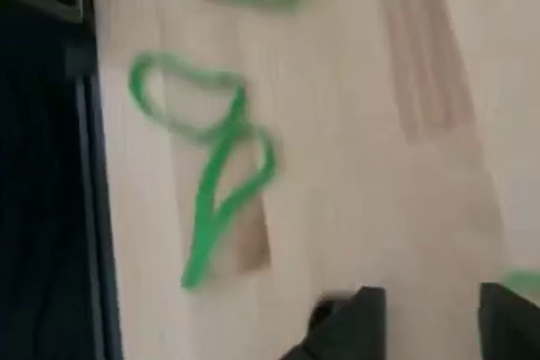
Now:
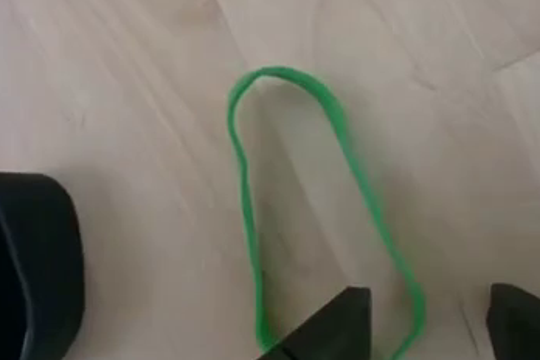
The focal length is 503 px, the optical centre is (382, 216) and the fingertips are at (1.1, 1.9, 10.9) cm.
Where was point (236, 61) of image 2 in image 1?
[507, 259]
